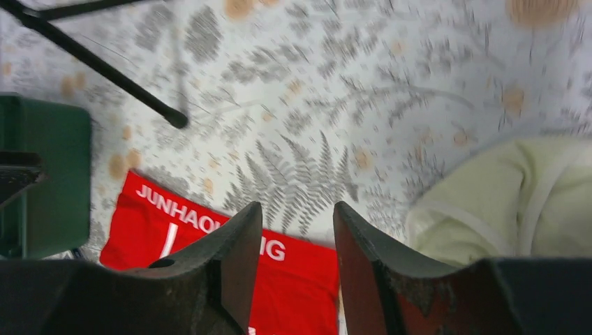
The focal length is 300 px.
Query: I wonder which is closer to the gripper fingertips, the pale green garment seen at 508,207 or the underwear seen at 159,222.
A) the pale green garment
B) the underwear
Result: A)
